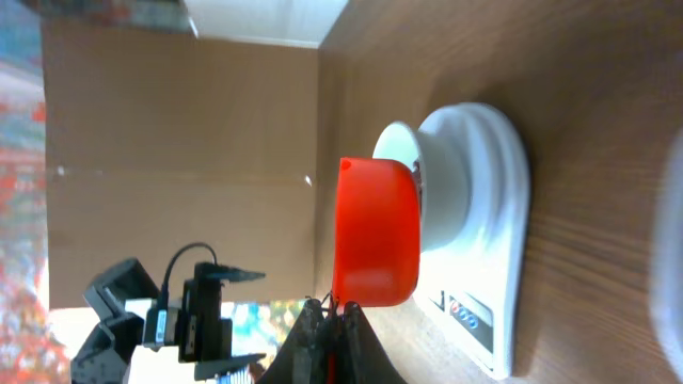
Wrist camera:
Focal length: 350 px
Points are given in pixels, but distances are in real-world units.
measured distance the point at (x=115, y=225) to the point at (x=252, y=121)	0.507 metres
the point at (x=115, y=225) distance from lens	1.013 metres
far object the point at (x=369, y=294) vs the point at (x=279, y=78)	The point at (x=279, y=78)
